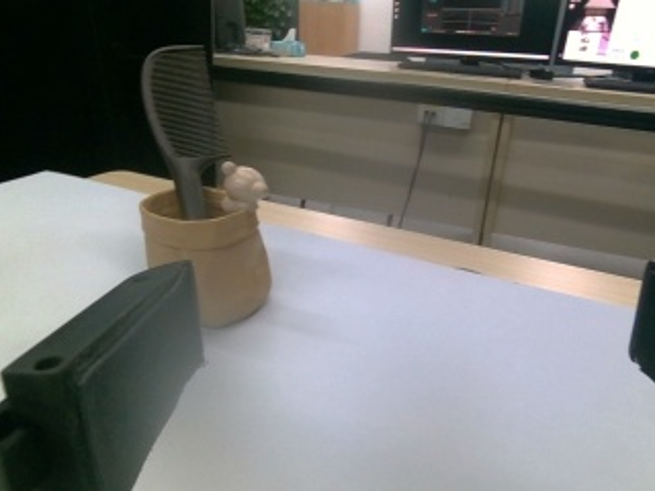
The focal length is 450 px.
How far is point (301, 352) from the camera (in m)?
0.284
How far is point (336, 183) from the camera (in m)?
1.680
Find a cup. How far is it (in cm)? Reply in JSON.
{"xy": [209, 254], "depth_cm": 28.0}
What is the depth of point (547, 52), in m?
1.539
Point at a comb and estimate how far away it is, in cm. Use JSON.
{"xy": [183, 123], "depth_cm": 33.0}
